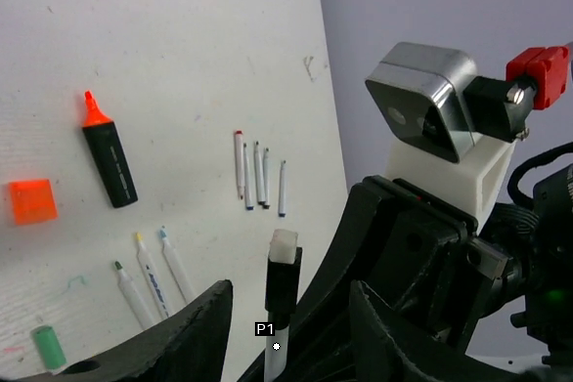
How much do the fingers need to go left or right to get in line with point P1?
Left: 8 millimetres.
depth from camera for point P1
~151 millimetres.
